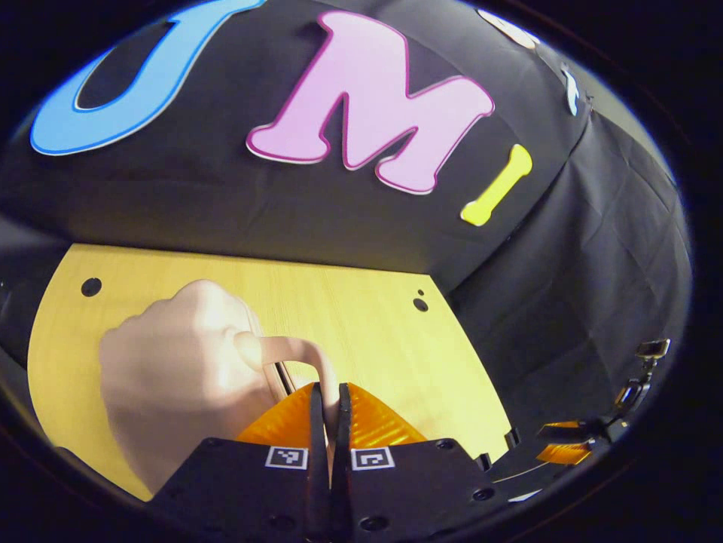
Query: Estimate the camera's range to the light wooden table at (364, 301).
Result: 64.4cm.
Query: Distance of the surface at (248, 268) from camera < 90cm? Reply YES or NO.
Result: YES.
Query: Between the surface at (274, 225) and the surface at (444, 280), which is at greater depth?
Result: The surface at (444, 280).
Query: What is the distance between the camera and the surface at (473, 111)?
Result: 30.2cm.
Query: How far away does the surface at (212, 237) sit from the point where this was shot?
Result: 40.4cm.
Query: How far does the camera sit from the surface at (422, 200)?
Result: 47.4cm.
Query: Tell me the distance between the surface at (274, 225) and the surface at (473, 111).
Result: 44.4cm.
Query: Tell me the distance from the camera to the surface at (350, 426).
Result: 8.3cm.
